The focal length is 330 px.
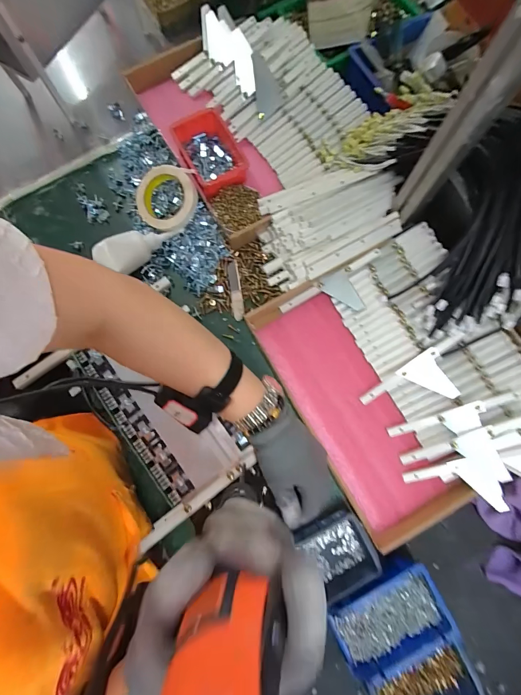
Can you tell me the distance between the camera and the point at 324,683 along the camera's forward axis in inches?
19.53

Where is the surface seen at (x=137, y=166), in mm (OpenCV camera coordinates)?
(-253, -370, 673)

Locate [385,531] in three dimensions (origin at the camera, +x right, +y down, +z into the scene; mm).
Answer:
(193, 285, 509)

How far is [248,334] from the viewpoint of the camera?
59.9 cm

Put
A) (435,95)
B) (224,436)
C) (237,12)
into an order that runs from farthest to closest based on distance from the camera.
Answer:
(237,12) → (435,95) → (224,436)

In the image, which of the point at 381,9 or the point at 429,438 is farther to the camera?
the point at 381,9

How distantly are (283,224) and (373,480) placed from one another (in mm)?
464

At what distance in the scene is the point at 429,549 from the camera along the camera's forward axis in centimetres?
52.3

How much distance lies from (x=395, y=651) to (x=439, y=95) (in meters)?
0.812

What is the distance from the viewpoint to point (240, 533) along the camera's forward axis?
18.6 centimetres

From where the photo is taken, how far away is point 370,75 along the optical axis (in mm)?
605

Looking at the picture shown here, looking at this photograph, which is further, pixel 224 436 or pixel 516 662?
pixel 516 662

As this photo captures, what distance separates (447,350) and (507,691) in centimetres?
52.1

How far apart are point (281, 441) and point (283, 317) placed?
0.273 metres

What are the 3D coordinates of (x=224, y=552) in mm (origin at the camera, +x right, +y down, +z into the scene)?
(-20, 110, 177)

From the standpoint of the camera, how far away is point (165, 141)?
2.166 ft

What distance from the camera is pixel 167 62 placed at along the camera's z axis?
68.4 cm

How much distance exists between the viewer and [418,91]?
51.8 centimetres

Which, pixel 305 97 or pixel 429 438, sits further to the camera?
pixel 305 97

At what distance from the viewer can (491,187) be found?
0.448 metres

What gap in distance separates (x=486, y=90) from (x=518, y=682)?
812 millimetres

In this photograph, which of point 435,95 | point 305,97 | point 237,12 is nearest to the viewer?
point 435,95

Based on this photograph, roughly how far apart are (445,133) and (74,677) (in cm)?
64.6
